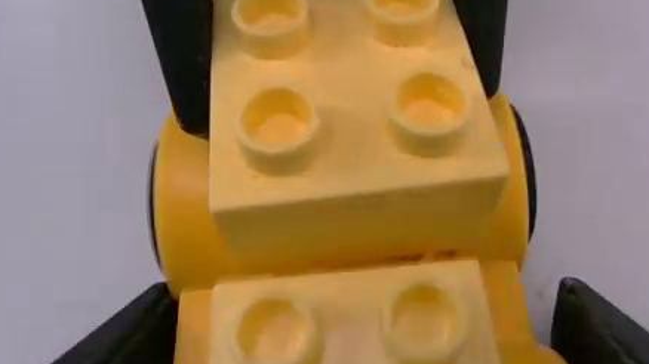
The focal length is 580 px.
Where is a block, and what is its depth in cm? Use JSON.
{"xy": [377, 357], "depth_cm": 6.2}
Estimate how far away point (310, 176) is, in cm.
6.5
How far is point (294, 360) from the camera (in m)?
0.060
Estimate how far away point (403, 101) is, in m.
0.070
